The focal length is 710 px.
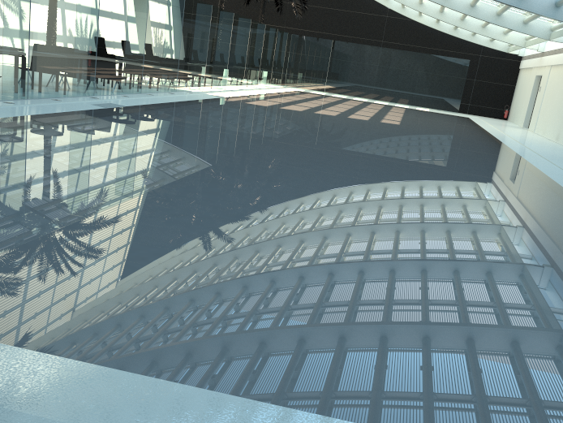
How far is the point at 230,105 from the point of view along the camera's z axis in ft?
65.2

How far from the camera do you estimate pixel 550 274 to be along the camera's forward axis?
6.04 meters

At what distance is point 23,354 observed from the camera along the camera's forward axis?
10.0 ft

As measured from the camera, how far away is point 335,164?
11049 mm

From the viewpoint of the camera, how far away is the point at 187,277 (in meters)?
4.50

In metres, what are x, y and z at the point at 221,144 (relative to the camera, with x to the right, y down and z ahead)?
(-0.96, -1.05, 11.40)

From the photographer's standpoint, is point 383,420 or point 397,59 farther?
point 397,59

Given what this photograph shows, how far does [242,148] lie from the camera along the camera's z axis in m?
11.3

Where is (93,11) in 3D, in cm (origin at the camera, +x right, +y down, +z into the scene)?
(-393, -412, 1535)

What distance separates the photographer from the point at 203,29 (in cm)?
2312

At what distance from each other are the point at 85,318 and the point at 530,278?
12.5ft

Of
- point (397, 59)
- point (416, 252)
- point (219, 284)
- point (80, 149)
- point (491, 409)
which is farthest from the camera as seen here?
point (397, 59)

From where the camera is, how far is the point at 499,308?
191 inches

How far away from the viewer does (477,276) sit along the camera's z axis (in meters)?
5.62

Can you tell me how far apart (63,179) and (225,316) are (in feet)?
11.9

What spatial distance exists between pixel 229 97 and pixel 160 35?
4296 millimetres

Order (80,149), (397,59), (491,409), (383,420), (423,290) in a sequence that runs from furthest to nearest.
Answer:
(397,59)
(80,149)
(423,290)
(491,409)
(383,420)

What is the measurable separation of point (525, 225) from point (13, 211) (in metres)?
5.62

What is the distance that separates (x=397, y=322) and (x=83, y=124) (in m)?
8.21

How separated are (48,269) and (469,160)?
1186 cm

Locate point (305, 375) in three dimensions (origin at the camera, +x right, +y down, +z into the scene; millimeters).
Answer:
(114, 776, 3295)

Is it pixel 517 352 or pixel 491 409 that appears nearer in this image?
pixel 491 409

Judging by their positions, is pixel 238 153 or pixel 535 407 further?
pixel 238 153
